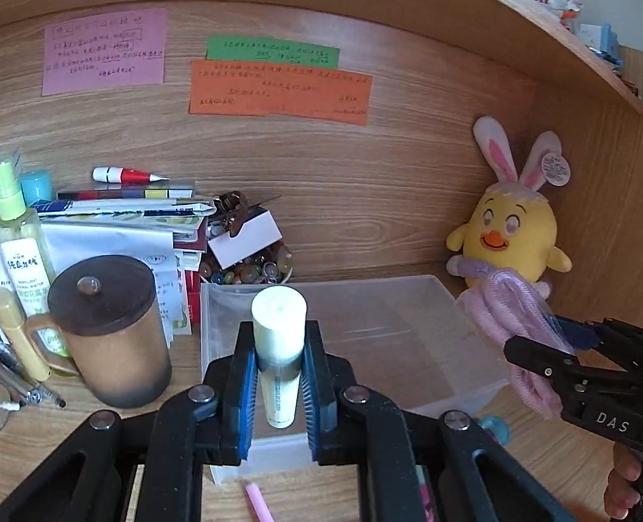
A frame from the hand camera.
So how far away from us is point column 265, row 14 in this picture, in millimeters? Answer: About 266 mm from the camera.
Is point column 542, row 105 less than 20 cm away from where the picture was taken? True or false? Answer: False
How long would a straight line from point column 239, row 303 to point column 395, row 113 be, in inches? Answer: Somewhere around 11.6 in.
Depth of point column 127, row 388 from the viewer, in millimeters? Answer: It's 214 mm away.
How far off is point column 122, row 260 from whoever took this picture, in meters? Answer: It's 0.228 m away.
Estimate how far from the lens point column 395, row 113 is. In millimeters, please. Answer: Approximately 377 mm.
